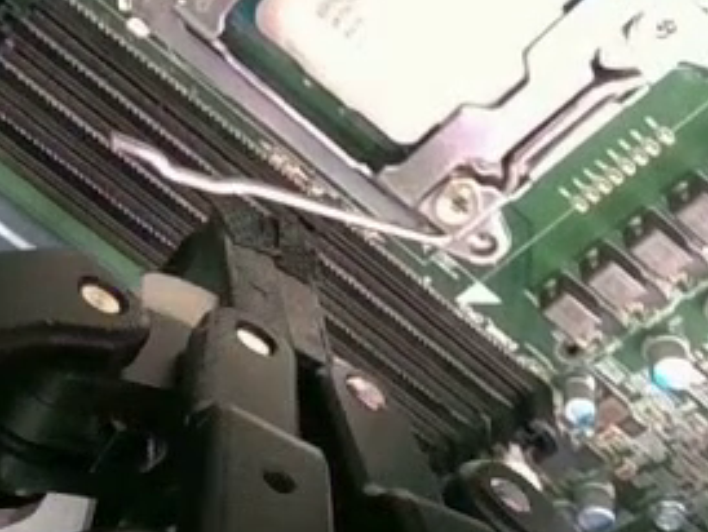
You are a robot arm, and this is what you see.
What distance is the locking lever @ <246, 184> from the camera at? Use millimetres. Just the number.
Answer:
206
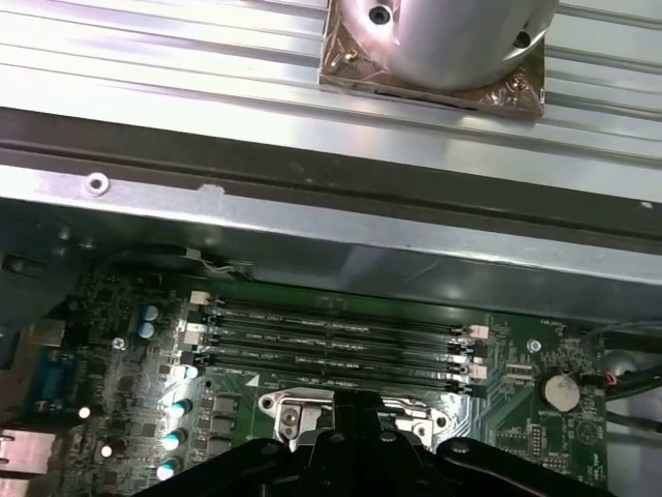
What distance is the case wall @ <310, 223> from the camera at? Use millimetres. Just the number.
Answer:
84
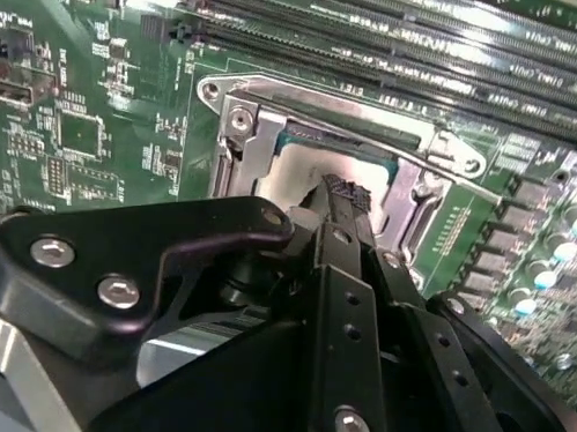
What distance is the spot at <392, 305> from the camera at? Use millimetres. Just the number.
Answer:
103
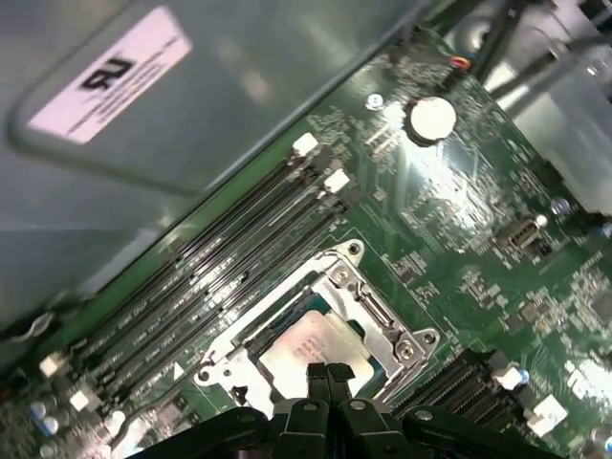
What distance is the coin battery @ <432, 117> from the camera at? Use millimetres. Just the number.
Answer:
172
